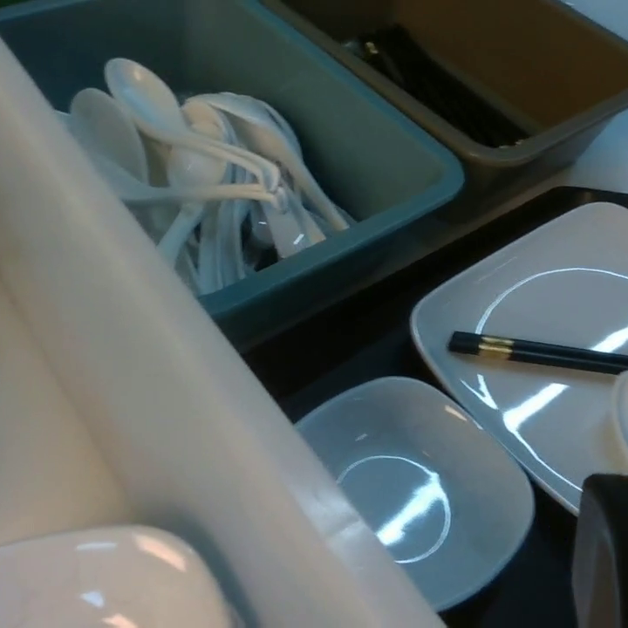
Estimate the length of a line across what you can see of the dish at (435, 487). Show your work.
Actual span ≈ 12.5 cm
Opposite edges: (358, 386), (500, 570)
Apparent span = √((500 − 358)² + (570 − 386)²) = 232 px
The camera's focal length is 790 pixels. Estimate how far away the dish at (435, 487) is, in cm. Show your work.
Distance = focal length × actual span / apparent span = 790 × 12.5 / 232 = 42.6 cm
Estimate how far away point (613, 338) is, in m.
0.551
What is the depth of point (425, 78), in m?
0.740
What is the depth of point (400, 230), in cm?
47.7
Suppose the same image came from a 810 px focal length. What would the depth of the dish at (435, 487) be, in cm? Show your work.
Distance = focal length × actual span / apparent span = 810 × 12.5 / 232 = 43.6 cm
